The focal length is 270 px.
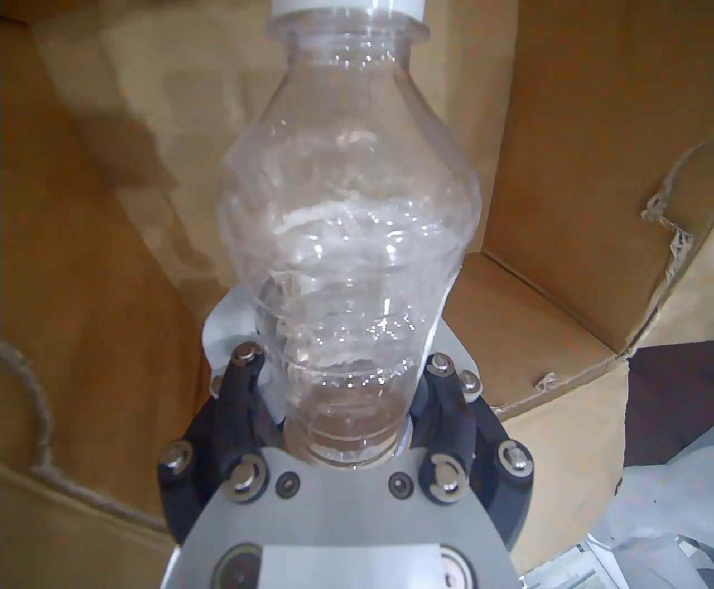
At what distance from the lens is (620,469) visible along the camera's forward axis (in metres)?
0.189

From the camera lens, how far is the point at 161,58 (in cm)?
13.4

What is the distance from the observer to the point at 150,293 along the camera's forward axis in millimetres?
168

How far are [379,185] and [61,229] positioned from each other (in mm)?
141

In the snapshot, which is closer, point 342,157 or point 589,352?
point 342,157

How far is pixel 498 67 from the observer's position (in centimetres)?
18.4

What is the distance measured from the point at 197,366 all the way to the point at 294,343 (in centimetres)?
15.7

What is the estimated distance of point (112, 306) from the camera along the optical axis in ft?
0.425

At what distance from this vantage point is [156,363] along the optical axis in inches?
5.90

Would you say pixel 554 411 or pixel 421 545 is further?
pixel 554 411

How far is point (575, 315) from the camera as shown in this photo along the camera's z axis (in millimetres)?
198

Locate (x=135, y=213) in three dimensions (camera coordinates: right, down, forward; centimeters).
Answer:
(-14.3, -5.6, 17.2)

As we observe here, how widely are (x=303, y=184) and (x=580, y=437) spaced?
233mm

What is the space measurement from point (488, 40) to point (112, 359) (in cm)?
30.0

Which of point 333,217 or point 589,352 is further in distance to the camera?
point 589,352

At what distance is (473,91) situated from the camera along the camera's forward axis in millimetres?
190

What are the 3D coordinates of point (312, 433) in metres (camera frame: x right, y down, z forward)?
(-0.013, 0.047, 0.092)
